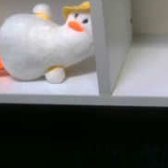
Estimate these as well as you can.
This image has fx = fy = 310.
How far does the camera sit from the white plush goose at (39, 45)? Roughly is fine.
Answer: From the viewpoint of this photo, the white plush goose at (39, 45) is 345 mm away.
How far does the camera sit from pixel (44, 107)? Roughly is fine.
Answer: From the viewpoint of this photo, pixel (44, 107) is 493 mm away.
How far does the camera sit from pixel (150, 83)? Roughly is fine.
Answer: From the viewpoint of this photo, pixel (150, 83) is 335 mm away.
How far does the camera sit from pixel (96, 159)? Roughly is fine.
Answer: From the viewpoint of this photo, pixel (96, 159) is 371 mm away.
How far does the camera sit from pixel (4, 69)? Roughly is fine.
Answer: From the viewpoint of this photo, pixel (4, 69) is 403 mm away.
How far does the camera sit from pixel (76, 167)? Roughly is fine.
Answer: From the viewpoint of this photo, pixel (76, 167) is 364 mm away.
